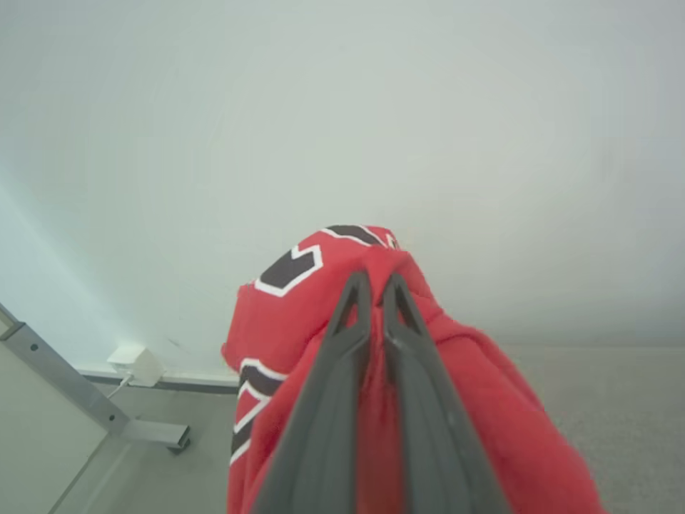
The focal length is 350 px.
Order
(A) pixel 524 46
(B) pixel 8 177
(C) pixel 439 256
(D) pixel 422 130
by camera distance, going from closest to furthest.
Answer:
1. (A) pixel 524 46
2. (D) pixel 422 130
3. (C) pixel 439 256
4. (B) pixel 8 177

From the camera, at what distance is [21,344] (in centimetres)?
61.3

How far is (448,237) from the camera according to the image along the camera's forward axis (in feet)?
1.38

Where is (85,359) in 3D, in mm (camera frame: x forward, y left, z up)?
(778, 574, -230)

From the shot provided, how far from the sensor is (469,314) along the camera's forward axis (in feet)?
1.53

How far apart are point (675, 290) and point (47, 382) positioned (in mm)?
1004

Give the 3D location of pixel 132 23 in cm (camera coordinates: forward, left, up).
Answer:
(38.3, 22.7, 25.2)

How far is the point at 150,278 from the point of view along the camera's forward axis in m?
0.59

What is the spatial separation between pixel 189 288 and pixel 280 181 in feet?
0.87

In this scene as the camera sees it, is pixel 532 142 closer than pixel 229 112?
Yes

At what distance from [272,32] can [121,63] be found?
19.1 centimetres

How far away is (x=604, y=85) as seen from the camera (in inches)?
12.07

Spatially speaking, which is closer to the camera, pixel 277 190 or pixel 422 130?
pixel 422 130

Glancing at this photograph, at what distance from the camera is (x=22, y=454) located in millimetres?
599

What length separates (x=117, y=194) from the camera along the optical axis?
516mm

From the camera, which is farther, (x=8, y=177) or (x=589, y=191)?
(x=8, y=177)

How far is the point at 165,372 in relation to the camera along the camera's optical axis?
73.2cm

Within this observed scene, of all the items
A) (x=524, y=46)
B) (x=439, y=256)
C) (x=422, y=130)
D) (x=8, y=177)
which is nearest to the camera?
(x=524, y=46)

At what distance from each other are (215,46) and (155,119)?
12.6 cm

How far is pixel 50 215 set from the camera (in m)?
0.57

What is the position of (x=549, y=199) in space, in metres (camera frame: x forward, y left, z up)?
(0.368, -0.227, 0.064)

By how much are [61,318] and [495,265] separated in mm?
834
